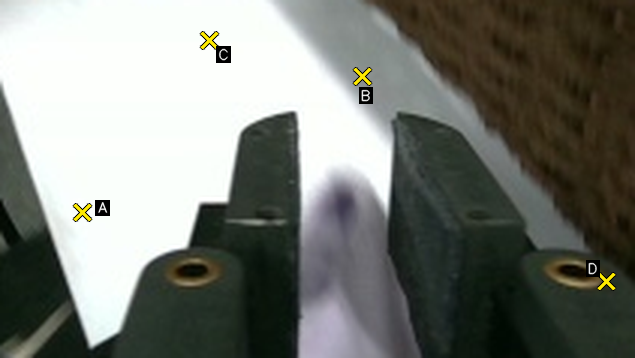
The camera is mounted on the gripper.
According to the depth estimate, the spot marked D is 3 in from the camera.
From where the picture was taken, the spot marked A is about 9 in away.
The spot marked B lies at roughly 9 in from the camera.
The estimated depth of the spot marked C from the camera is 10 in.
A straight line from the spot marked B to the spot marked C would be 3 in long.
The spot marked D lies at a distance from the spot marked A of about 7 in.
